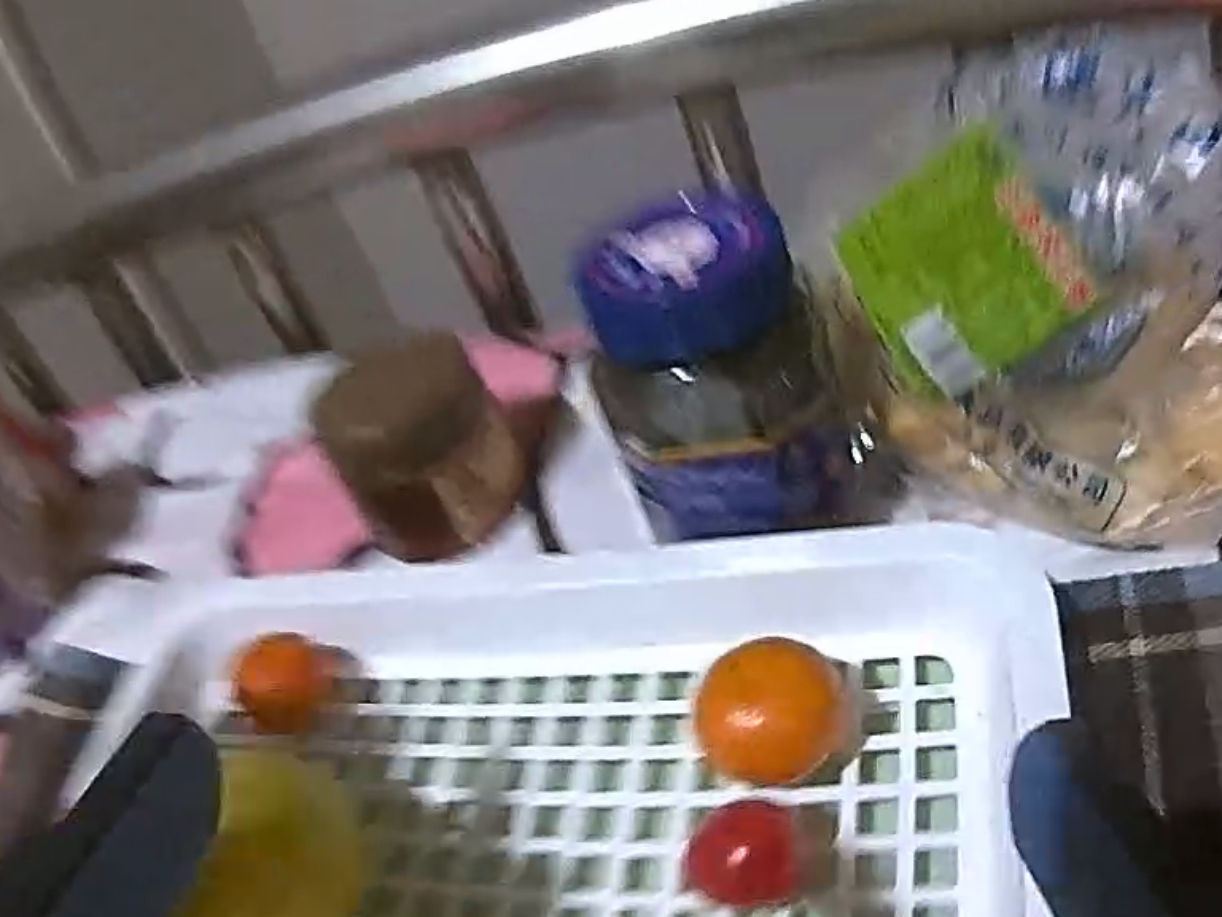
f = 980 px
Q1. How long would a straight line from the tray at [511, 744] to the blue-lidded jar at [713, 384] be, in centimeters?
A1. 12.6 centimeters.

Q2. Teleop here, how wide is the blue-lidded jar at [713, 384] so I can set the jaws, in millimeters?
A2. 65 millimeters.

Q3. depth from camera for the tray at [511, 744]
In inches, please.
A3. 11.5 inches.

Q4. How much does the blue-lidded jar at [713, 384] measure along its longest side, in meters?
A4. 0.105 meters.

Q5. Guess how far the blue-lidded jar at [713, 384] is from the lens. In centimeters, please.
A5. 27.0 centimeters.

